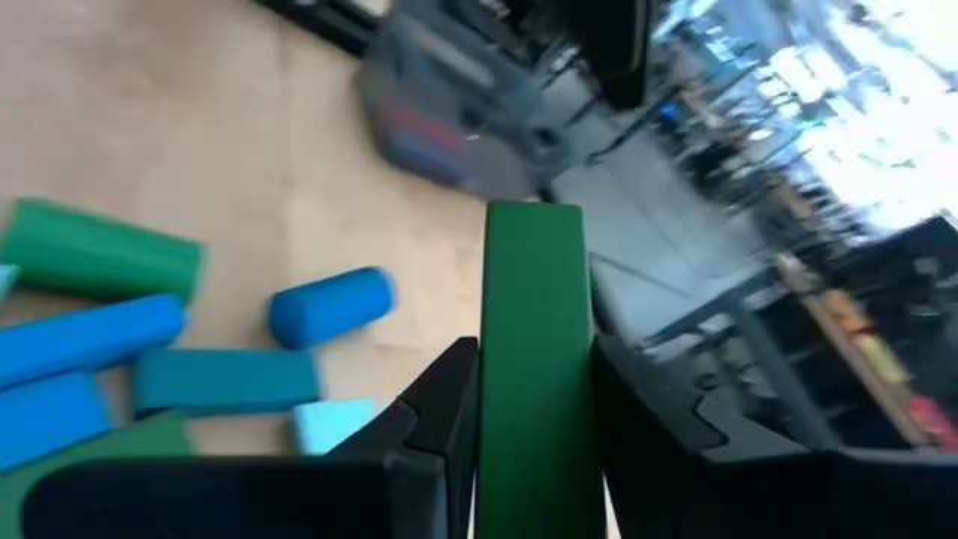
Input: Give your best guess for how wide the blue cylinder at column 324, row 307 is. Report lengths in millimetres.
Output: approx. 28 mm
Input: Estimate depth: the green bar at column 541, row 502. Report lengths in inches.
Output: approx. 3.4 in
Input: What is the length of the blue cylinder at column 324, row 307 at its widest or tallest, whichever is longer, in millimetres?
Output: approx. 66 mm
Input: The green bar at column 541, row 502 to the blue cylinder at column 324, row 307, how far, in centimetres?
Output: approx. 17.0 cm
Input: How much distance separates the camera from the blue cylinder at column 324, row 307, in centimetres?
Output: approx. 23.0 cm
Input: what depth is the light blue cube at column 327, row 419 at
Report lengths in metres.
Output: approx. 0.209 m
